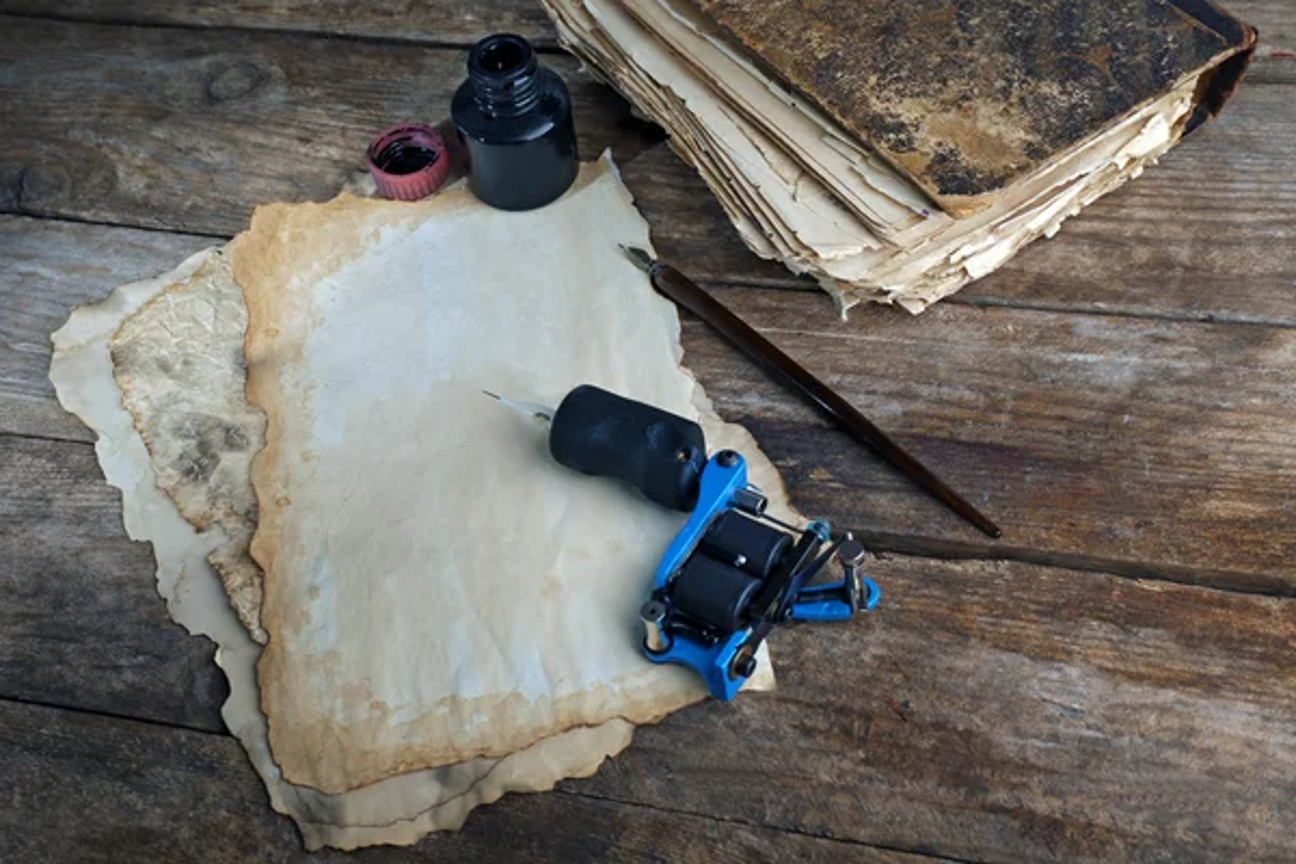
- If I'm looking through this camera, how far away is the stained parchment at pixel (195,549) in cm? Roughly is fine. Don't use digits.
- sixty-four centimetres
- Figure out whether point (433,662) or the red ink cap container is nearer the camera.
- point (433,662)
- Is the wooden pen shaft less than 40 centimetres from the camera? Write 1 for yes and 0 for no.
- 0
